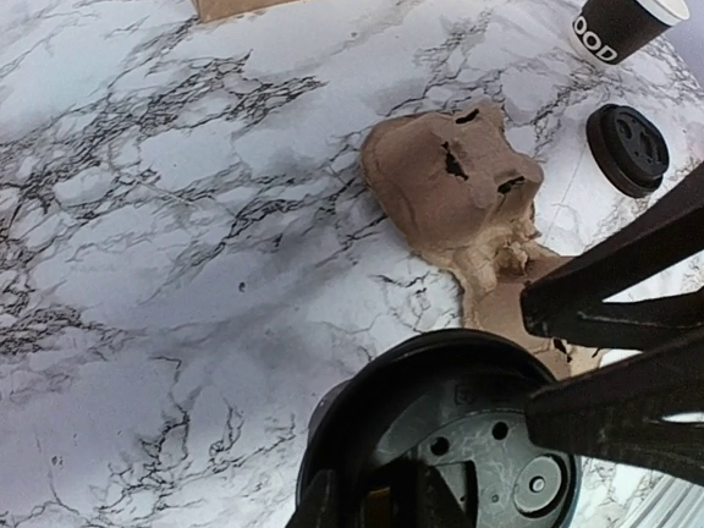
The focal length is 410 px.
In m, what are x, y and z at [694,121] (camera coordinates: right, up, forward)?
(0.429, 0.184, 0.374)

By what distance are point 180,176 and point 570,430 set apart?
22.3 centimetres

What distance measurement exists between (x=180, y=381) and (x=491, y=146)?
0.207 metres

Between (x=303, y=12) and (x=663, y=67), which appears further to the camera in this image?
(x=663, y=67)

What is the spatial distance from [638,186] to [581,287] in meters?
0.280

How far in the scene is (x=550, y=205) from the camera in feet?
0.889

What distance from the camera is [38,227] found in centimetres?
19.3

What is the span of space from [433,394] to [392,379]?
0.047ft

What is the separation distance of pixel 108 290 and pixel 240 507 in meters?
0.133

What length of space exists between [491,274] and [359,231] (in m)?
0.079

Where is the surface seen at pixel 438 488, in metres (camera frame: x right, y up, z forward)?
(0.018, -0.048, 0.078)

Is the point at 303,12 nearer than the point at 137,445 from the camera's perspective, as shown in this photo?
No

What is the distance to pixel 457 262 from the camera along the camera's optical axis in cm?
22.9

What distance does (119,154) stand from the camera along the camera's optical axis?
215 millimetres

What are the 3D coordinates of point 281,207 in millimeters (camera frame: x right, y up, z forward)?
(-39, 32, 228)

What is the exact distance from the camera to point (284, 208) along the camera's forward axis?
228mm

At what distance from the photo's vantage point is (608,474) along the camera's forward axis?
227mm

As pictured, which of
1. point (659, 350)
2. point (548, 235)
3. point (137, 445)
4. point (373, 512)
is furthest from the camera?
point (548, 235)

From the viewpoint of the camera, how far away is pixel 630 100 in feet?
1.111

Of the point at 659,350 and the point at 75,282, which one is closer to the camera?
the point at 659,350

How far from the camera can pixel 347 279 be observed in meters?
0.225

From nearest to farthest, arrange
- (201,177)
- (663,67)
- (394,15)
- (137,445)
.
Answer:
(137,445)
(201,177)
(394,15)
(663,67)

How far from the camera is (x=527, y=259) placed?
243 millimetres
